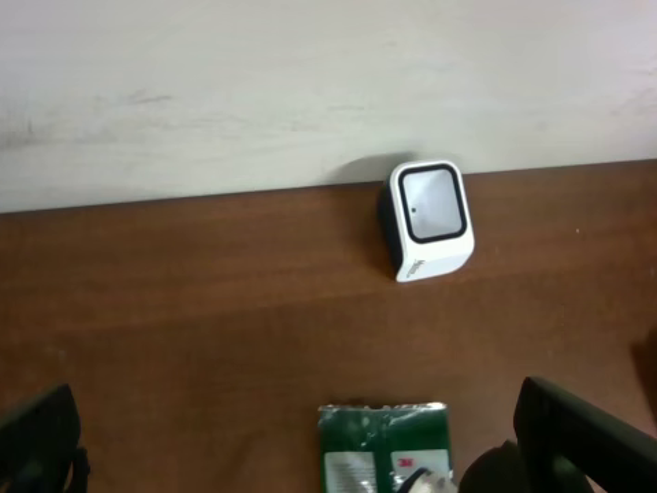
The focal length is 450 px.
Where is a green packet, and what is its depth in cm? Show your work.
Location: (388, 443)
Edges: (321, 450), (450, 446)
Size in the image = sqrt((450 - 321)^2 + (450 - 446)^2) = 129 px
Real size ≈ 13.8 cm
Distance from the camera = focal length * real size / size in the image = 450 * 13.8 / 129 = 48.1 cm
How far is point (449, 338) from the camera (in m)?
0.520
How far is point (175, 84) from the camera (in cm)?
37.8
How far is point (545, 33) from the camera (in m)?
0.393
